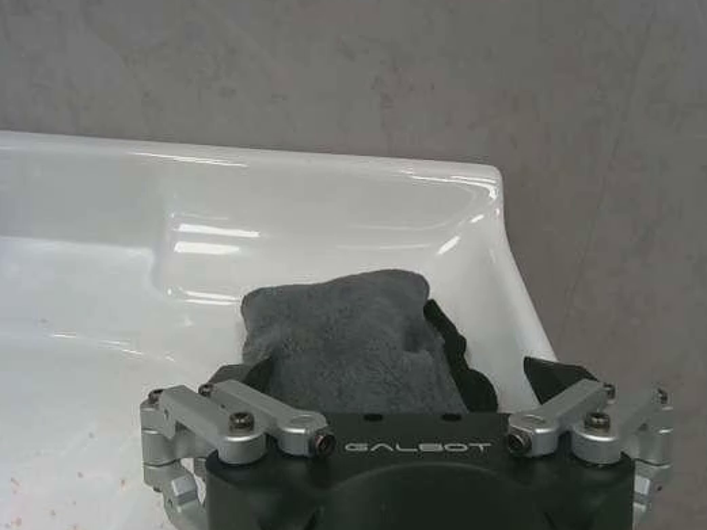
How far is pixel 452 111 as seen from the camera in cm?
33.7

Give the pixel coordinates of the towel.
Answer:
(354, 343)

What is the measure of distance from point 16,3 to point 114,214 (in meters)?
0.135

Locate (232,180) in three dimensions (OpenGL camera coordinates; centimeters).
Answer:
(-7.7, 5.4, -33.9)

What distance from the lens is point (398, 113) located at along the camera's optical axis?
0.339 metres

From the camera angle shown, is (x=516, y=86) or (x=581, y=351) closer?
(x=516, y=86)

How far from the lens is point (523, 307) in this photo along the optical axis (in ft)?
0.839

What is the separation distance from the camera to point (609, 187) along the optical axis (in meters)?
0.358

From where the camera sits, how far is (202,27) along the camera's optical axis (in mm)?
317

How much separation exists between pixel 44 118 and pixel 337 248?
0.211 m

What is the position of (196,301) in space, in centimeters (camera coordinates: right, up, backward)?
(-9.5, -2.2, -32.4)

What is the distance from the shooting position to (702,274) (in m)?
0.390

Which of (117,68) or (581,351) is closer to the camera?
(117,68)

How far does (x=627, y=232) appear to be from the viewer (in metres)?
0.375

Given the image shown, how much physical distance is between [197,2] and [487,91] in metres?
0.184

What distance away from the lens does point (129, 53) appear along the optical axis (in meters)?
0.326

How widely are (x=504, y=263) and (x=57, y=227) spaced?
0.943 feet
